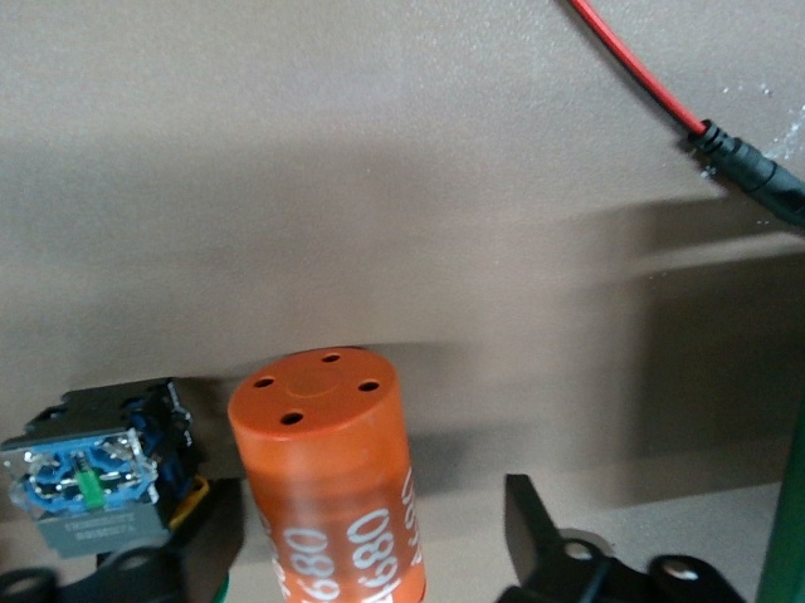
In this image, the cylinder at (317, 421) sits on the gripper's left.
